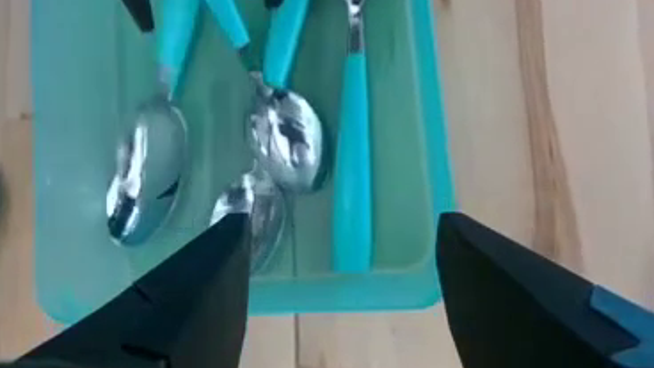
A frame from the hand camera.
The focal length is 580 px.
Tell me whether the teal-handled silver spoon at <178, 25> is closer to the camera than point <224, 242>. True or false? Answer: False.
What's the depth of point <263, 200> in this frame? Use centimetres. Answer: The depth is 29.2 cm.
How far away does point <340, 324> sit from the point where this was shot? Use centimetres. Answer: That's 29.9 cm.
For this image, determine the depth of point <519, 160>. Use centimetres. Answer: Around 28.9 cm.
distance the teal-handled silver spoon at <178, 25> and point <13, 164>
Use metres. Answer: Looks like 0.132 m.
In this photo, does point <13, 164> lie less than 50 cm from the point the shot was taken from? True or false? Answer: True.
